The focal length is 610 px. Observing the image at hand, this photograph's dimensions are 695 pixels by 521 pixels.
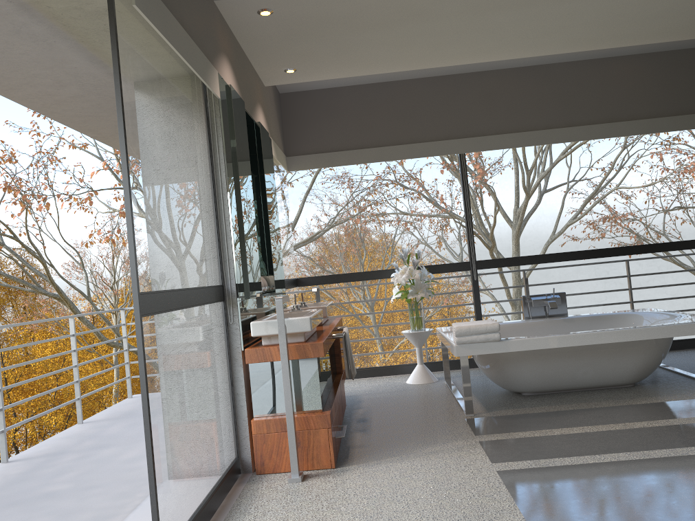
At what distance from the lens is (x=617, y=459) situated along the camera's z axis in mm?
3119

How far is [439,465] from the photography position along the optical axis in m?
3.29

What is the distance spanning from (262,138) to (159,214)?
104 cm

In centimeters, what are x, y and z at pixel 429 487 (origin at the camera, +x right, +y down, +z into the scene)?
(40, 111, 298)

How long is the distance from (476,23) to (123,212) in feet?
26.6

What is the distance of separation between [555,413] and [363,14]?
2.97 metres

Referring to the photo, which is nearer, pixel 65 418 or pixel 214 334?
pixel 214 334

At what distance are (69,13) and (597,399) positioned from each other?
4058 millimetres

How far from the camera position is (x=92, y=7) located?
2.60m

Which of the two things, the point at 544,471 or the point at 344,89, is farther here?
the point at 344,89

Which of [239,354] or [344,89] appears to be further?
[344,89]

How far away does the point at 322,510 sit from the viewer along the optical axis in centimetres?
283

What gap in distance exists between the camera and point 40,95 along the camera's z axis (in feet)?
11.9

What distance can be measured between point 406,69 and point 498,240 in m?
3.19

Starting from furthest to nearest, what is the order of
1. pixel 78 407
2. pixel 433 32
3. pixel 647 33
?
pixel 78 407 → pixel 647 33 → pixel 433 32

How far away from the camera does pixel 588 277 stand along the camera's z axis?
7.64 metres

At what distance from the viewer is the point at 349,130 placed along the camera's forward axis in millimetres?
6251

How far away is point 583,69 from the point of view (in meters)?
6.15

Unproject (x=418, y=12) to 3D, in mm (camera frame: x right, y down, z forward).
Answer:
(478, -1672, 4099)

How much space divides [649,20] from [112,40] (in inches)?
162

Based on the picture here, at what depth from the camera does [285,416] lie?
11.4 ft

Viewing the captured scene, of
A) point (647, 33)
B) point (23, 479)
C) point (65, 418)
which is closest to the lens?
point (23, 479)

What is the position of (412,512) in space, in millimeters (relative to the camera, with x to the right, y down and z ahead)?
(285, 1113, 2702)
